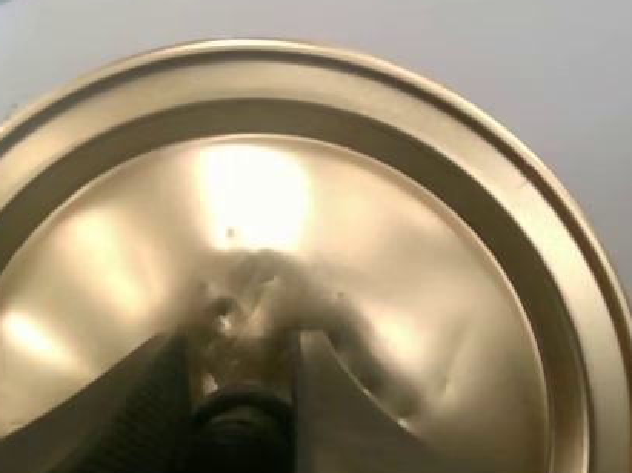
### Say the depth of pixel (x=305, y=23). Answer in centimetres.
41.5

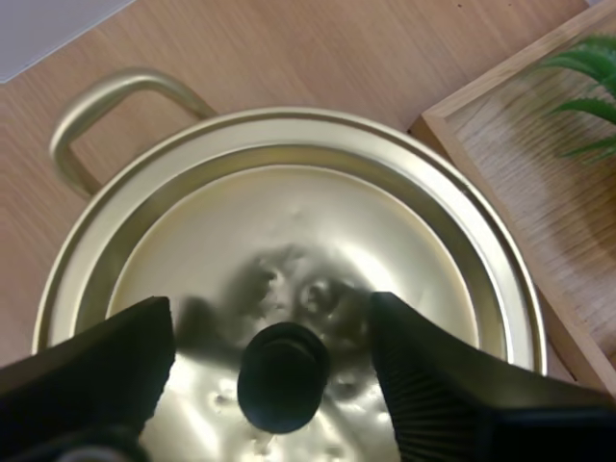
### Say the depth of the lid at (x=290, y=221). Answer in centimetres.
13.4

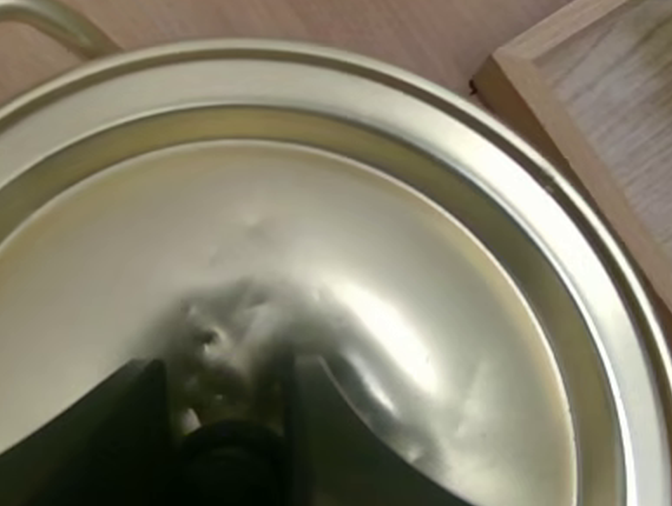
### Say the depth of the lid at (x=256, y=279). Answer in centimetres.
13.9

